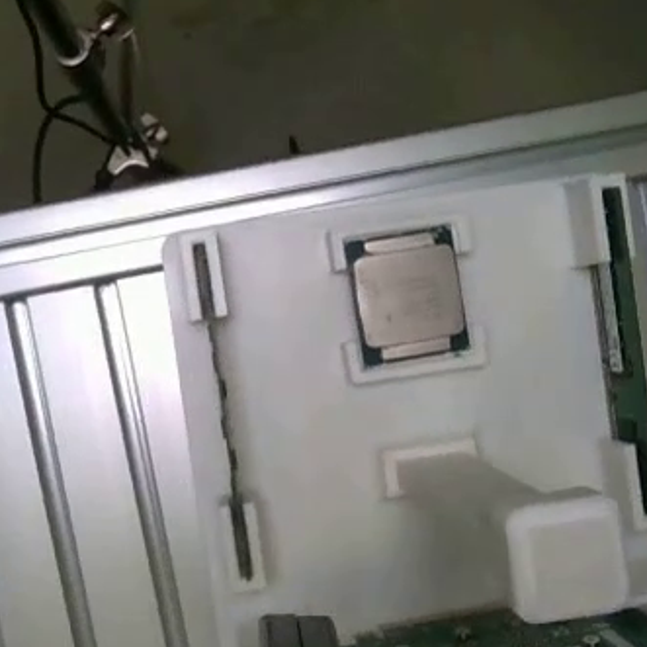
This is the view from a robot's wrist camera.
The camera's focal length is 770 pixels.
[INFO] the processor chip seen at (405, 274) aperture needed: 44 mm
